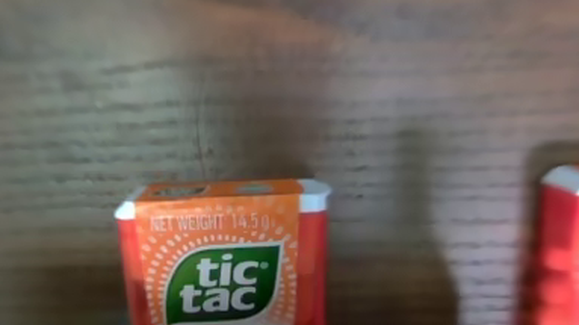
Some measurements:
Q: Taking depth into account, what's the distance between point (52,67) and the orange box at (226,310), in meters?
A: 0.058
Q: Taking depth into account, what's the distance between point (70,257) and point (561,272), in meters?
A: 0.103
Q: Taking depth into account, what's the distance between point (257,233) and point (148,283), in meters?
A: 0.022
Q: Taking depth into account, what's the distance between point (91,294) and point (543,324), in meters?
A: 0.099
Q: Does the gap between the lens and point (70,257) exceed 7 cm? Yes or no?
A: Yes.
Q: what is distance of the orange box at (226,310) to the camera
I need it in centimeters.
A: 8.7
